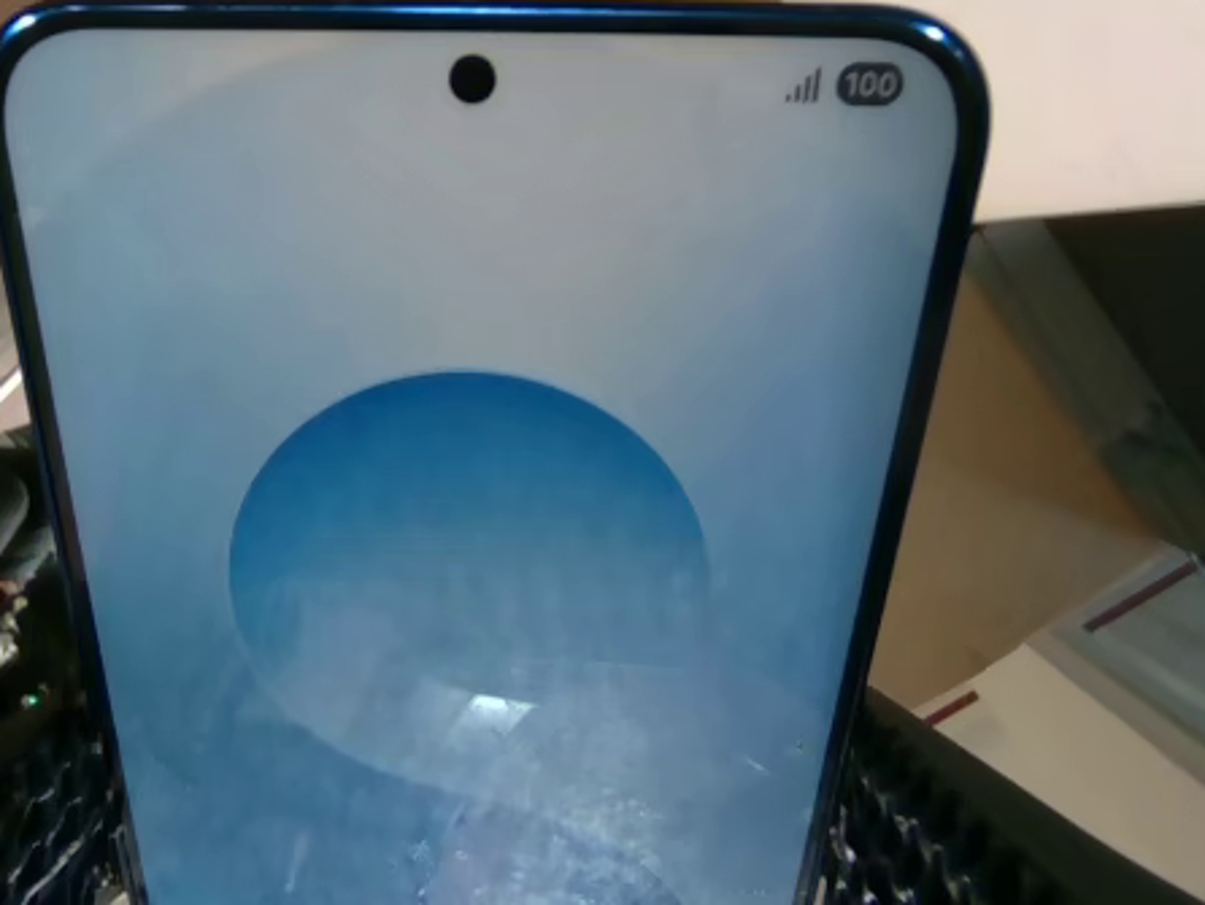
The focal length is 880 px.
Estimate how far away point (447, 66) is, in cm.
6.7
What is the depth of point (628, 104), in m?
0.07
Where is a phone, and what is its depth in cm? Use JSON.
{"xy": [482, 271], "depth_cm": 7.3}
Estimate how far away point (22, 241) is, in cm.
7.3
